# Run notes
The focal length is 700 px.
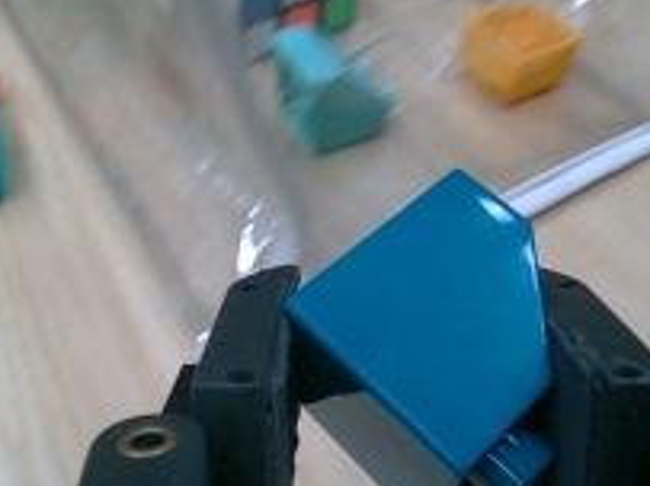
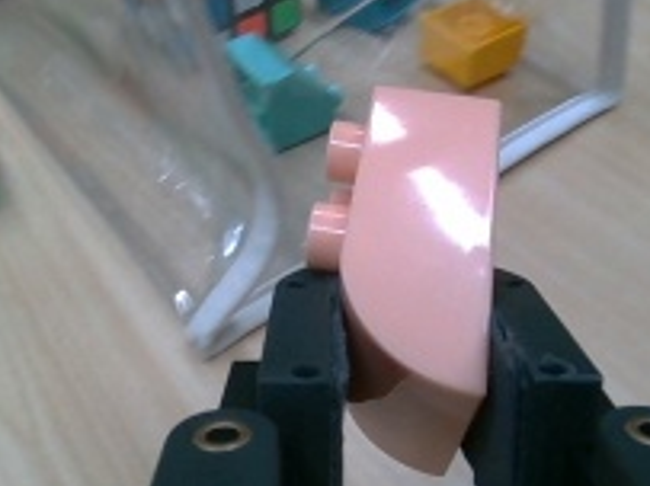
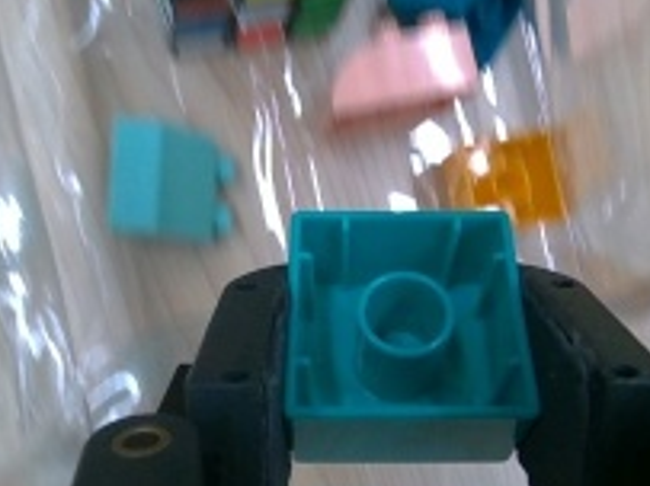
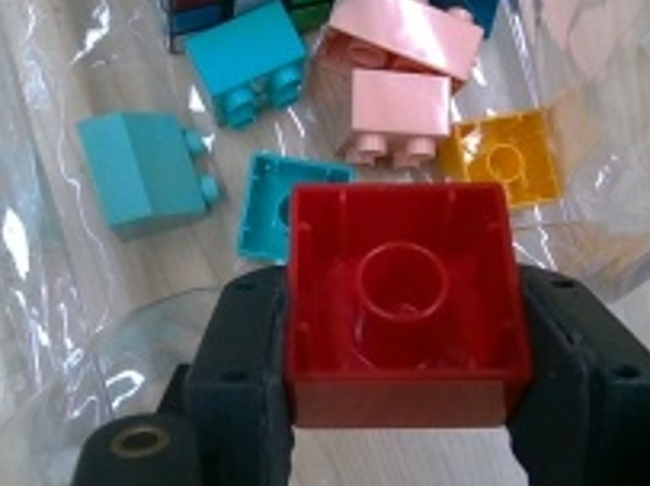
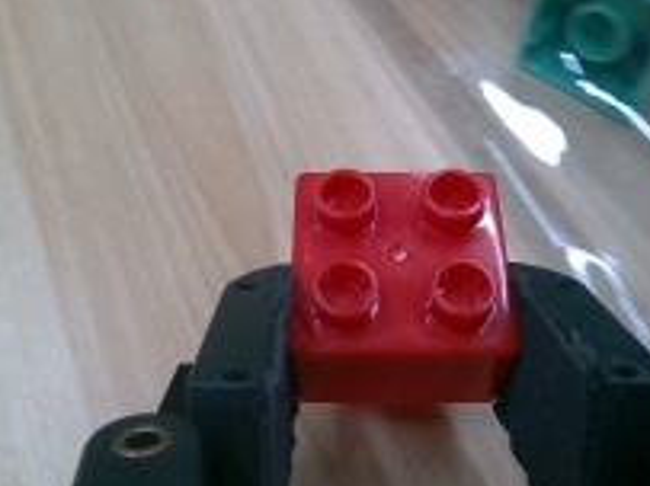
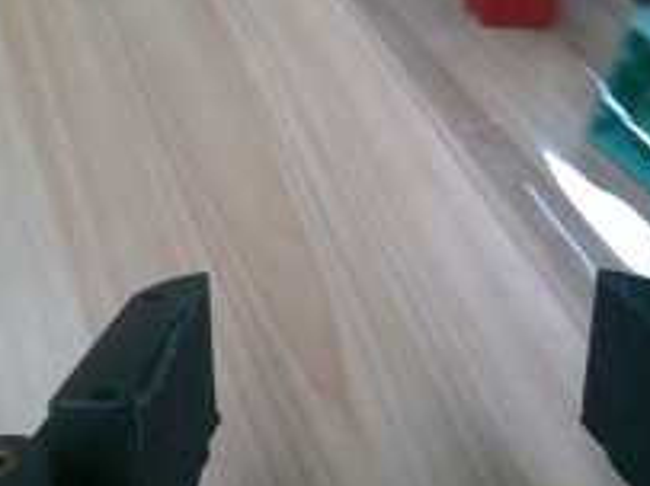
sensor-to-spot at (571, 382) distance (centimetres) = 12.5
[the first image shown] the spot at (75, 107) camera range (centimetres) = 26.0
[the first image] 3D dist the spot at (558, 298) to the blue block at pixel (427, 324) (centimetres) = 1.8
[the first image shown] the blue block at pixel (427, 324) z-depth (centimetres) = 8.9
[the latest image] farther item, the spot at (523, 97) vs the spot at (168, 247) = spot at (523, 97)
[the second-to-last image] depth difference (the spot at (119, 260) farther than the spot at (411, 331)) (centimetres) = 5.5
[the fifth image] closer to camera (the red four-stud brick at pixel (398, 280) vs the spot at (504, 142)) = red four-stud brick at pixel (398, 280)
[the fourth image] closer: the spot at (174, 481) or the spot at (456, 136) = spot at (174, 481)
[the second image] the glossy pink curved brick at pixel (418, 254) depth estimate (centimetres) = 8.1
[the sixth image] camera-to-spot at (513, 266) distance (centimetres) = 14.0
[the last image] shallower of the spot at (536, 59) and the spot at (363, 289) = spot at (363, 289)
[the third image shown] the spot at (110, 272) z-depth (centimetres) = 22.1
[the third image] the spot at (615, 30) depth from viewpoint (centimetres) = 26.0
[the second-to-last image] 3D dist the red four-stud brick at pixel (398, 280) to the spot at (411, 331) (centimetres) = 0.8
